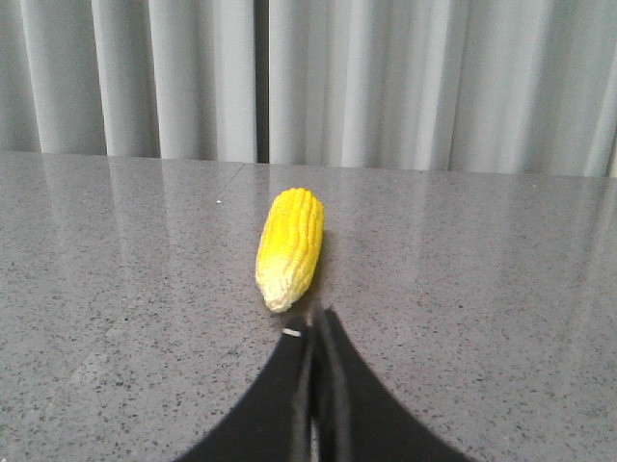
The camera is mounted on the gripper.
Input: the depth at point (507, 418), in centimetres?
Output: It's about 24 cm away.
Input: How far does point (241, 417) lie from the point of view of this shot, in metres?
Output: Somewhere near 0.07 m.
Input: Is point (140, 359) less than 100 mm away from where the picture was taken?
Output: No
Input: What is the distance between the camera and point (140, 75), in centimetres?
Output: Point (140, 75) sits about 74 cm away.
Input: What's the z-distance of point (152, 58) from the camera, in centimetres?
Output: Roughly 73 cm from the viewpoint.
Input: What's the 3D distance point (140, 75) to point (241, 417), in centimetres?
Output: It's about 76 cm.
